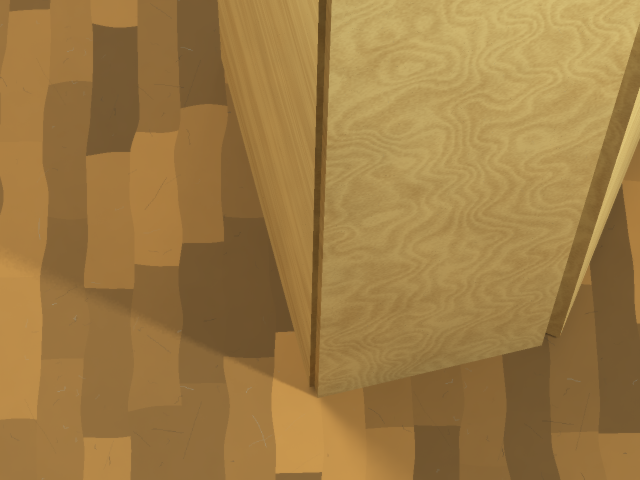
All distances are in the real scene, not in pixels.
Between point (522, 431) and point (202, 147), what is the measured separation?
0.300 m

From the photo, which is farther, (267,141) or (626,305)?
(626,305)

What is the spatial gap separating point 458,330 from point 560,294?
0.070m

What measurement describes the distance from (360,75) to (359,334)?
0.338 m

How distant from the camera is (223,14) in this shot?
4.550 feet

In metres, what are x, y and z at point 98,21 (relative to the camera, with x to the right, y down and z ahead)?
(-0.159, -0.157, 1.490)

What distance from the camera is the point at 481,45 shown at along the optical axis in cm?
98.2

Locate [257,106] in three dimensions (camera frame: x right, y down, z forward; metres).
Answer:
(-0.039, -0.084, 1.300)

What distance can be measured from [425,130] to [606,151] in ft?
0.460

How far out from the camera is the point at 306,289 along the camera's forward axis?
125.5 centimetres

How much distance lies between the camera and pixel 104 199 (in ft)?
4.699

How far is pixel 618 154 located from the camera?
1145mm

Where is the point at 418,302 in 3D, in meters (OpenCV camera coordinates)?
(0.060, 0.038, 1.263)

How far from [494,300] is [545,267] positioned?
0.046m

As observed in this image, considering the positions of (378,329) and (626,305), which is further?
(626,305)

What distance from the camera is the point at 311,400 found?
1.374 metres

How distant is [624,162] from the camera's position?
1.315 m

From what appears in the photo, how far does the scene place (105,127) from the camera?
1.455m

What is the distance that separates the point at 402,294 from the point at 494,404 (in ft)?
0.539

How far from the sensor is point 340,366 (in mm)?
1331

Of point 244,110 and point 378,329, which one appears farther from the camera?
point 244,110
